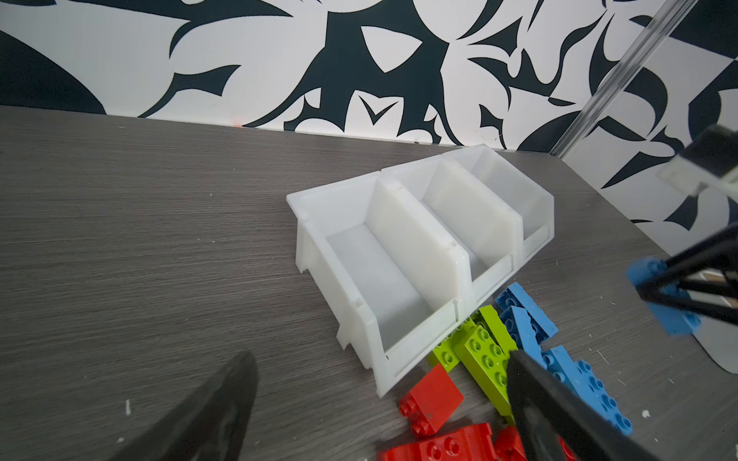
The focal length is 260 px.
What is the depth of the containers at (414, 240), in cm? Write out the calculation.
True size ≈ 19.1 cm
Edge pixels: (356, 176), (477, 309)
Size in pixels = √((477 − 356)² + (309 − 176)²) = 180 px
Depth = focal length × true size / size in pixels = 260 × 19.1 / 180 = 27.6 cm
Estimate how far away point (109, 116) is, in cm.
37.4
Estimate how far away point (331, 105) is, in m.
0.507
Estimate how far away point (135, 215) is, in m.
0.286
